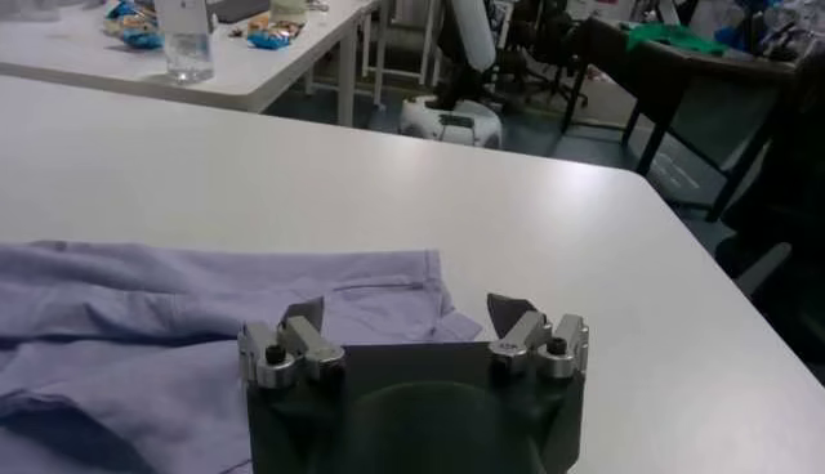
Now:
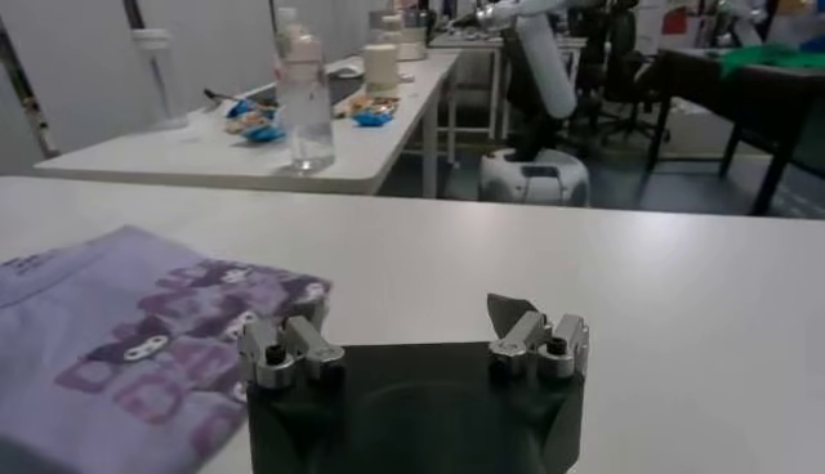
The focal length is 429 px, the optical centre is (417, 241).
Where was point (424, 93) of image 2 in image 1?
[334, 23]
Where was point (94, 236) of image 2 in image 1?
out of view
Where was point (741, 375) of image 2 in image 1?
[482, 263]
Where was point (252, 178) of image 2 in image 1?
[120, 82]
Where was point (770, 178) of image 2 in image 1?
[651, 144]
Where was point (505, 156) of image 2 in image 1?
[426, 102]
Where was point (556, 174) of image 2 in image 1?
[471, 125]
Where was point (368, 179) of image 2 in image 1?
[244, 96]
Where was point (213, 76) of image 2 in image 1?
out of view
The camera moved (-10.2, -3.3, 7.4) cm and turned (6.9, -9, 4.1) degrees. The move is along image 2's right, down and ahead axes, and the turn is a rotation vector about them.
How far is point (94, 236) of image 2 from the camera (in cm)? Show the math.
Match in image 1: out of view, so can't triangulate
Depth by eye ≈ 48.6 cm
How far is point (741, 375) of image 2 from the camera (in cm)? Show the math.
Match in image 1: (482, 263)
Lens distortion: small
Without the rotation = (482, 263) rotated by (-6.9, 9, -4.1) degrees = (558, 310)
Shift in x = 558 − 741 = -183 px
Pixels from centre = 558 − 417 = 141 px
Depth = (focal length × move right − pixels from centre × move ahead) ÷ shift = (429 × (-10.2) − 141 × 7.4) ÷ (-183) = (-4375.8 − 1043.4) ÷ (-183) = -5419.2 ÷ (-183) = 29.6 cm
